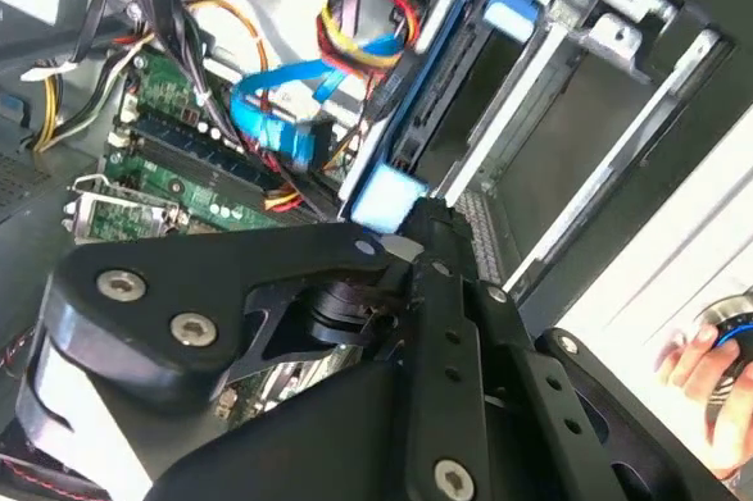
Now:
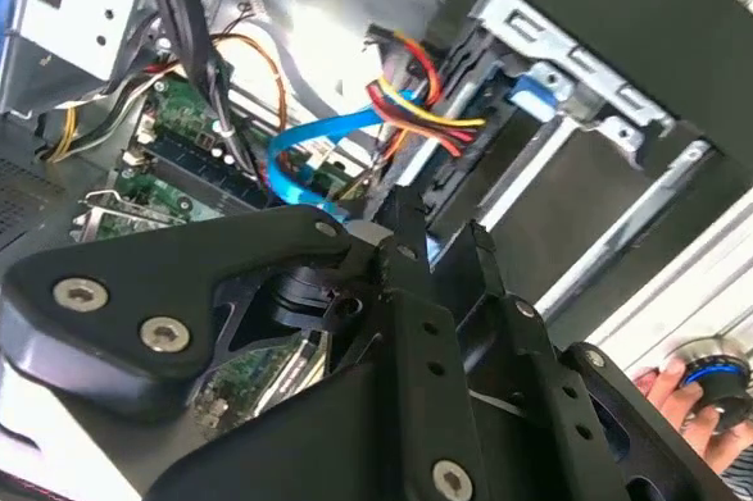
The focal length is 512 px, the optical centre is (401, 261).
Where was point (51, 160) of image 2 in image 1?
[38, 149]
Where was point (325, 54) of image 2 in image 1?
[306, 15]
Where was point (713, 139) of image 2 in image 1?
[723, 25]
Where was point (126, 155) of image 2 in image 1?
[111, 137]
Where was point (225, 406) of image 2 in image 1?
[234, 397]
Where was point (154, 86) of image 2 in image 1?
[133, 62]
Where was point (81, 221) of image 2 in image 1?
[72, 208]
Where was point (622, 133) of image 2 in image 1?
[618, 36]
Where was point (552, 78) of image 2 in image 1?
out of view
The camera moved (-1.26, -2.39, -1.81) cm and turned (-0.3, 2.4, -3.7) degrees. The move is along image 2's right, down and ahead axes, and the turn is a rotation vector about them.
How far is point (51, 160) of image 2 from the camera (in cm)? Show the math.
In image 1: (38, 149)
Lens distortion: small
Without the rotation = (38, 149) rotated by (0.3, -2.4, 3.7) degrees = (13, 118)
Disparity in y = 118 - 160 = -42 px
Pixels from centre = 118 - 261 = -143 px
Depth = (focal length * move down - pixels from centre * move ahead) / disparity = (512 * (-2.39) - (-143) * (-1.81)) / (-42) = (-1223.68 - 258.83) / (-42) = -1482.51 / (-42) = 35.3 cm
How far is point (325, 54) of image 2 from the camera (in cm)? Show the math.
In image 1: (306, 15)
Lens distortion: small
Without the rotation = (306, 15) rotated by (0.3, -2.4, 3.7) degrees = (300, 3)
Disparity in y = 3 - 54 = -51 px
Pixels from centre = 3 - 261 = -258 px
Depth = (focal length * move down - pixels from centre * move ahead) / disparity = (512 * (-2.39) - (-258) * (-1.81)) / (-51) = (-1223.68 - 466.98) / (-51) = -1690.66 / (-51) = 33.2 cm
